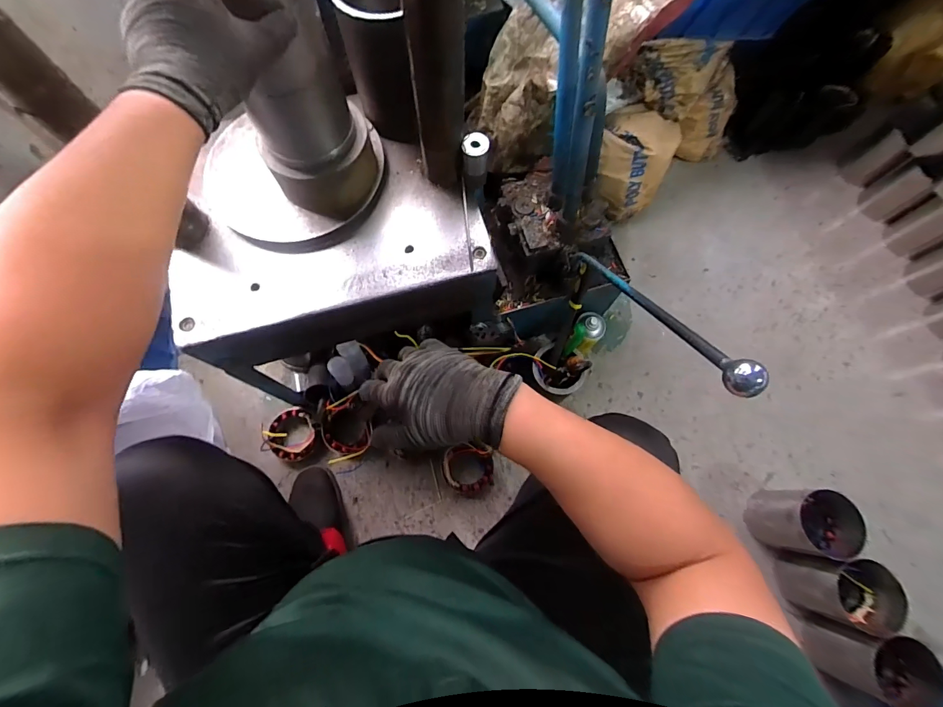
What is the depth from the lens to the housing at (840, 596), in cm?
77.8
